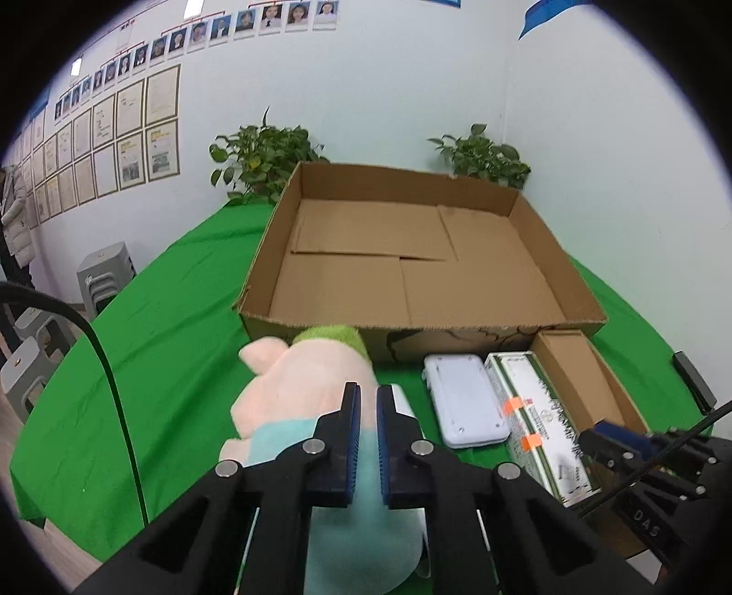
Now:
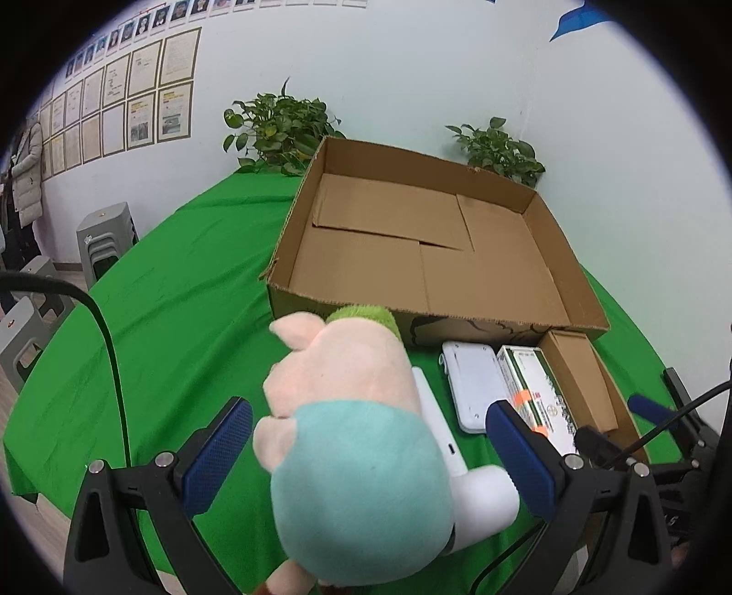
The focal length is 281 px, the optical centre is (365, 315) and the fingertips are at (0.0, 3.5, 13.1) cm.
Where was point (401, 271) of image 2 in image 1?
[381, 288]
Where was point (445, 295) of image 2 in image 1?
[428, 308]
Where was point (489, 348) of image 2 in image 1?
[476, 357]
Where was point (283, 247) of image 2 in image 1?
[255, 276]
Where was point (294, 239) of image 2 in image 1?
[270, 267]
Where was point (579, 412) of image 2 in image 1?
[577, 414]
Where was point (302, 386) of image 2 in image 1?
[261, 408]
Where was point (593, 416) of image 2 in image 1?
[592, 416]
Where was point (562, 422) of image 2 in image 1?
[559, 427]
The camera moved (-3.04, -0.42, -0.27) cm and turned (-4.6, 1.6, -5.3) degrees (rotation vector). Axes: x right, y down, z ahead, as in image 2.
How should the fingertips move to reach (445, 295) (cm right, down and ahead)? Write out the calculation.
In image 1: (428, 308)
Lens distortion: too large to triangulate
Estimated depth ≈ 32.3 cm
Right of the camera ≈ 9.4 cm
Down from the camera ≈ -2.3 cm
Offset = (right, down, depth) - fingertips = (9.4, -2.3, 32.3) - (0.0, 3.5, 13.1) = (9.4, -5.8, 19.2) cm
Between the fingers? no
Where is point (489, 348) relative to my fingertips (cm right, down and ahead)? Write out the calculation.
In image 1: (476, 357)
Lens distortion: too large to triangulate
Estimated depth ≈ 27.3 cm
Right of the camera ≈ 13.0 cm
Down from the camera ≈ 3.4 cm
Offset = (right, down, depth) - fingertips = (13.0, 3.4, 27.3) - (0.0, 3.5, 13.1) = (13.0, -0.1, 14.2) cm
Between the fingers? no
